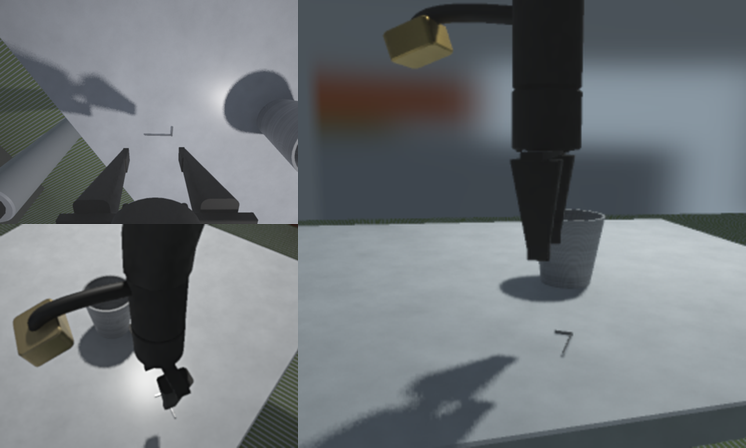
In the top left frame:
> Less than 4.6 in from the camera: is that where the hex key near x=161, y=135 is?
no
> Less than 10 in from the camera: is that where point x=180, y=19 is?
yes
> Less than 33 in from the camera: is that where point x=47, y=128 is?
no
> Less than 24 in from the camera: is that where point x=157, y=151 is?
yes
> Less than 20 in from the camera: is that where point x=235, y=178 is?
yes
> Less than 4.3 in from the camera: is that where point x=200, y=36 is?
no
